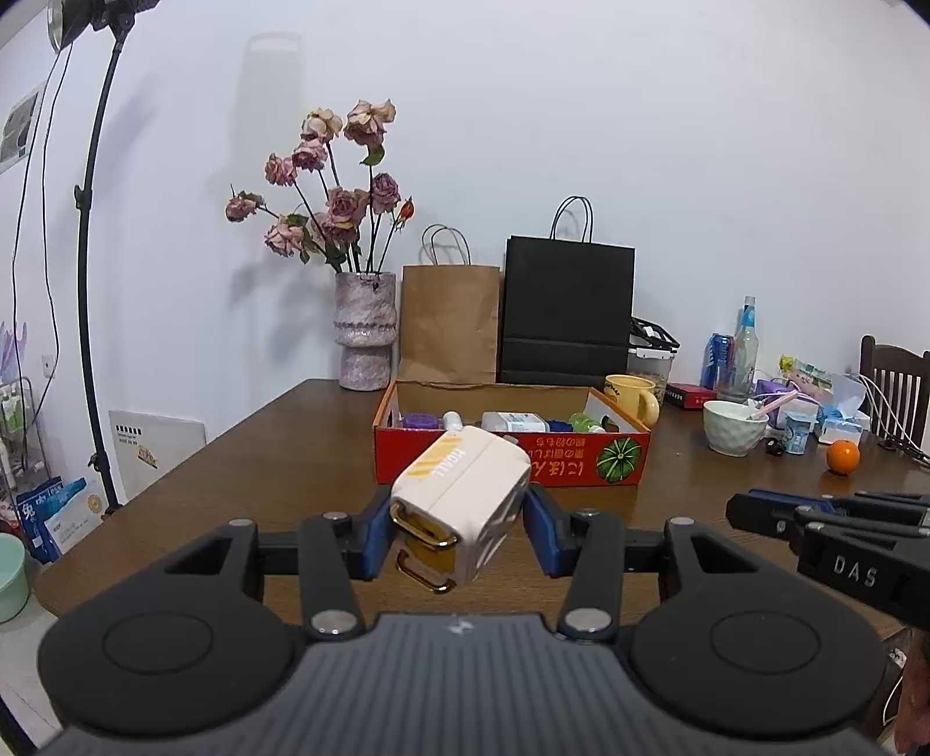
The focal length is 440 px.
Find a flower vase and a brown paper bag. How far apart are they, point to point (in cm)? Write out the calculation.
Flower vase: pixel (366, 298), depth ≈ 80.3 cm
Brown paper bag: pixel (450, 305), depth ≈ 85.9 cm
Offset across the image ≈ 16.0 cm
Depth offset = 85.9 − 80.3 = 5.6 cm
Total distance = √(offset across the image² + depth offset²) = √(16.0² + 5.6²) = 17.0 cm
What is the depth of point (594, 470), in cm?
48.7
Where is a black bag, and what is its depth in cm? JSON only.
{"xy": [567, 292], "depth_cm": 79.4}
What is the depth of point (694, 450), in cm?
61.7
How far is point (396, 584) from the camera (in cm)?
31.5
